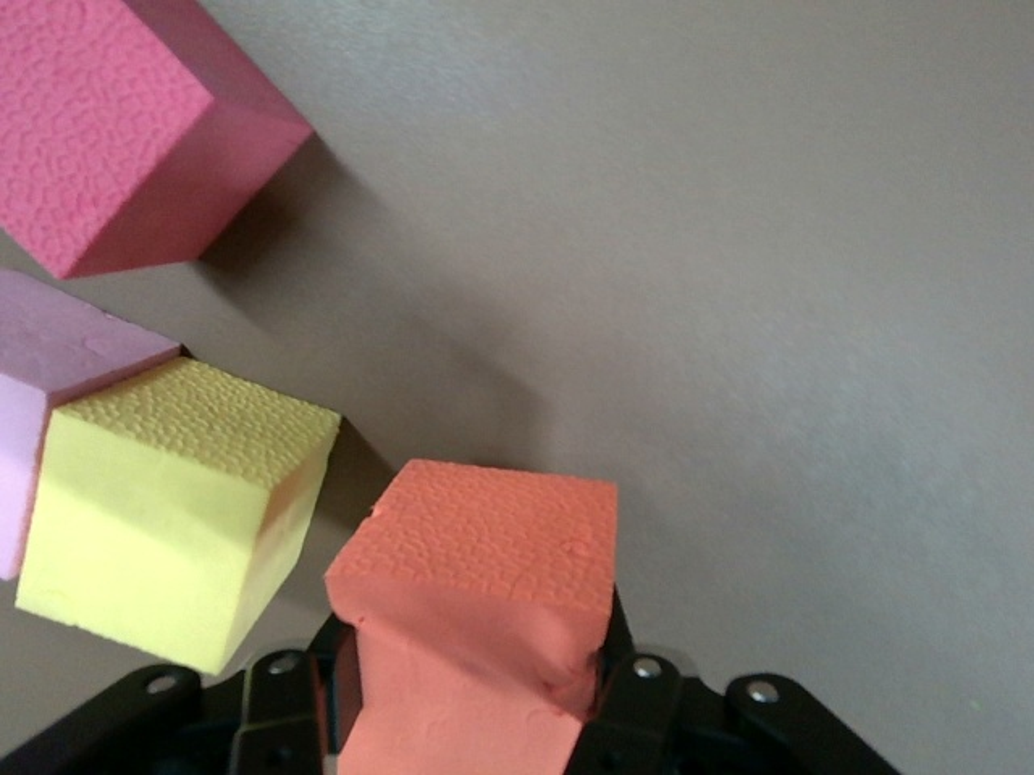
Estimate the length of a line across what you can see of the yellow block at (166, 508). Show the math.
Physical size ~ 8.6 cm
Edges: (121, 641), (215, 368)
Apparent size = sqrt((215 - 121)**2 + (641 - 368)**2) = 289 px
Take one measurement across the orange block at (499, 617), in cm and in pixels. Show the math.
Physical size ~ 5.6 cm
Edges: (340, 617), (608, 617)
Apparent size = 608 - 340 = 268 px
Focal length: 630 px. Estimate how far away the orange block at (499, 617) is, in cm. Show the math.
Distance from the camera = focal length * physical size / apparent size = 630 * 5.6 / 268 = 13.2 cm
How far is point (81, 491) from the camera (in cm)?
16.3
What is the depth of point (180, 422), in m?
0.175
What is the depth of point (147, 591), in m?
0.171
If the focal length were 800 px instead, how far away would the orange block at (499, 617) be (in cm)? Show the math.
Distance from the camera = focal length * physical size / apparent size = 800 * 5.6 / 268 = 16.7 cm
